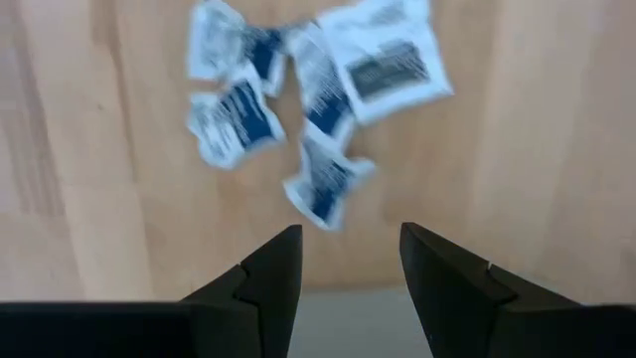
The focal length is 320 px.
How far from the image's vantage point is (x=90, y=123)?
0.173 metres

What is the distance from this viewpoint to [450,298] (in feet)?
0.238

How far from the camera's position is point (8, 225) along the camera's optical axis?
0.631 feet

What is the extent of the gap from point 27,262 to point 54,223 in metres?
0.036

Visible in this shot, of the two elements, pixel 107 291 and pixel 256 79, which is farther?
pixel 107 291

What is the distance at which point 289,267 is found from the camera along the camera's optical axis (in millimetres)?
81

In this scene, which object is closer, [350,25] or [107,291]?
[350,25]

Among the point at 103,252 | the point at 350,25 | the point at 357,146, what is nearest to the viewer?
the point at 350,25

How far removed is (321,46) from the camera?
0.155m

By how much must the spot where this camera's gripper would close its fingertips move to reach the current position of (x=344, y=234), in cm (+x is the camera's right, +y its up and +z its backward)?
(0.4, -1.2, -7.7)

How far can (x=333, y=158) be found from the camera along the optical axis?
162mm

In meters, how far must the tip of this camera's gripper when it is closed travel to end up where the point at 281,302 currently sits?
0.041

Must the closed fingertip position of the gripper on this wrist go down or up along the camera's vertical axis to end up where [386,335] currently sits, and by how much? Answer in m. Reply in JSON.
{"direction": "down", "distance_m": 0.080}

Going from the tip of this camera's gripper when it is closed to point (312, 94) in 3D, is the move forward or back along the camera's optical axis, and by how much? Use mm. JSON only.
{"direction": "forward", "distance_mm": 45}

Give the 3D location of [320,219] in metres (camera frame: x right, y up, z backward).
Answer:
(0.001, -0.022, -0.180)

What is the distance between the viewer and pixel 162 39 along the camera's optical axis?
15.9cm

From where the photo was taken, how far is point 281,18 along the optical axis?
0.508 ft

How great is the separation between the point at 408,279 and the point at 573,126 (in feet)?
0.450

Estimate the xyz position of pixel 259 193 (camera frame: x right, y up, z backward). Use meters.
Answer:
(-0.033, -0.007, -0.181)

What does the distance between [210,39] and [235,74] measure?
0.019 metres

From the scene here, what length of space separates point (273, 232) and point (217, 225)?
1.31 inches

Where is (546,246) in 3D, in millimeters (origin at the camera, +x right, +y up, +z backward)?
(131, -38, -184)

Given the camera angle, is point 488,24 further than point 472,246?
No

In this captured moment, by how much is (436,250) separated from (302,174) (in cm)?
9.9

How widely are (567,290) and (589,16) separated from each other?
0.151 meters

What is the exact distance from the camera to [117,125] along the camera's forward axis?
0.173 m

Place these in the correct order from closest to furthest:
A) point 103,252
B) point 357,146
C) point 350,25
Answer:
point 350,25
point 357,146
point 103,252
